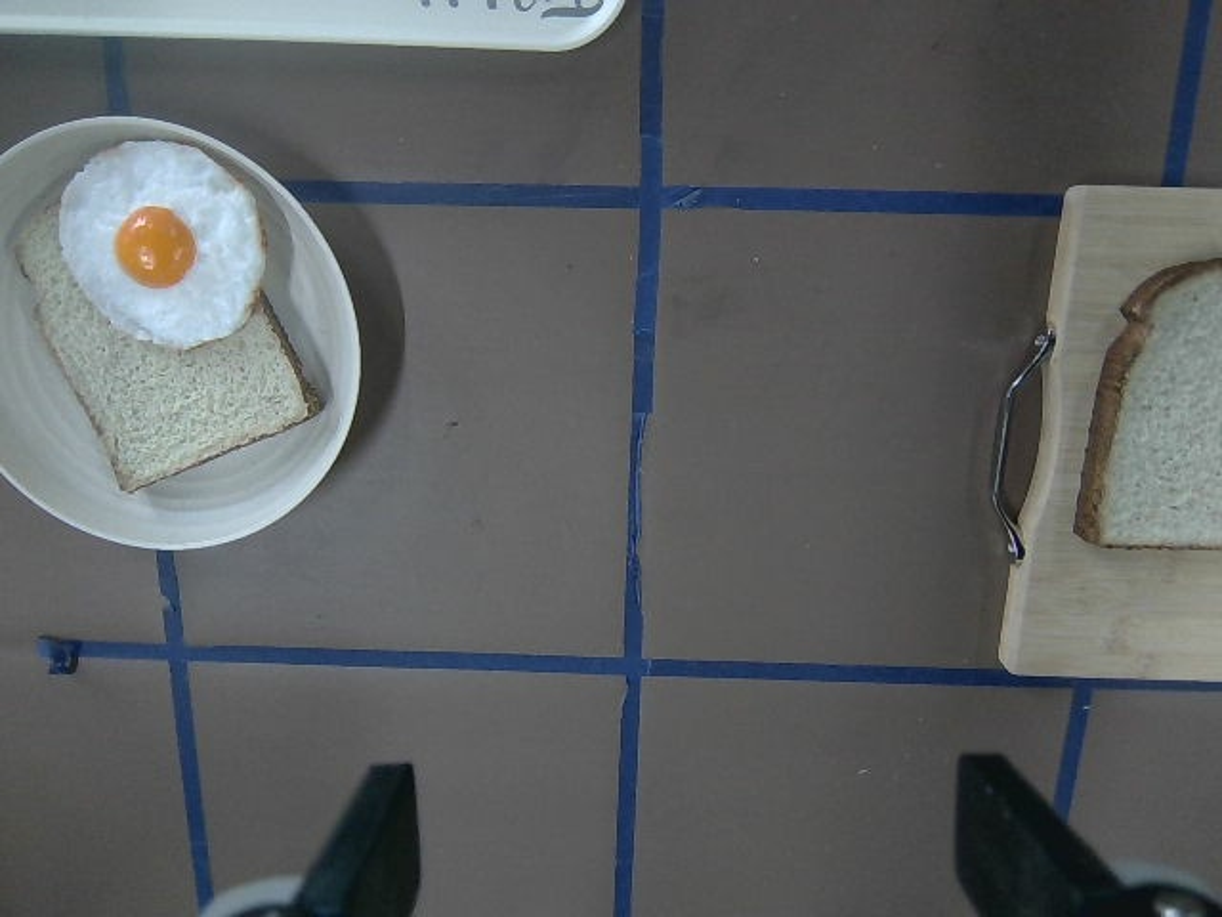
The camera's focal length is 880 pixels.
Could a parallel gripper set to 4 cm close around the egg? True or false?
=> False
